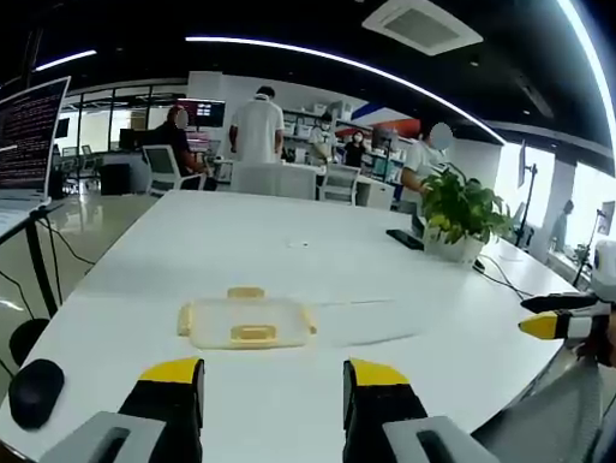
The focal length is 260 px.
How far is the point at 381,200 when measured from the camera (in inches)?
142.00

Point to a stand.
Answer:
(40,266)

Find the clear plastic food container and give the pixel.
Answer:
(246, 322)

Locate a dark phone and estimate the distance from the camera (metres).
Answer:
(406, 238), 0.927 metres

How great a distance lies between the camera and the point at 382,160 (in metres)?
4.62

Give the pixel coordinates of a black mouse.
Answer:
[36,392]

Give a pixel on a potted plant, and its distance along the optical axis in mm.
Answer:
(458,217), 772 mm

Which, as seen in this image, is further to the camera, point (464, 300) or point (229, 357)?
point (464, 300)

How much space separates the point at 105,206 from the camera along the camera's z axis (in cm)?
297.3

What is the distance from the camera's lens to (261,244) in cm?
65.3

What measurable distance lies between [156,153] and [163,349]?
2263 millimetres

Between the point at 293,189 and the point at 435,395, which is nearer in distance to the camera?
the point at 435,395

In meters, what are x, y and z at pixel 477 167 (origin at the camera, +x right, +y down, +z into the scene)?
(4.397, -1.654, 5.324)

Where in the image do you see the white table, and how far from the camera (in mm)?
(292,259), 607 mm

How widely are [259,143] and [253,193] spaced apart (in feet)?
4.93

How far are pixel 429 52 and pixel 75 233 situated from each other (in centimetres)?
500.0

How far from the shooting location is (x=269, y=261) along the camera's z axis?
22.57 inches

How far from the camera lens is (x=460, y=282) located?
662mm

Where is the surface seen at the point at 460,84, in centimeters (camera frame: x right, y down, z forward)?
(304.4, -281.8, 364.7)

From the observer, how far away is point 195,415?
0.06 metres

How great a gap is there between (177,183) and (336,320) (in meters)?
2.20

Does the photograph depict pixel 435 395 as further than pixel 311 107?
No

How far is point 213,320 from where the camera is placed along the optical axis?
13.47 inches
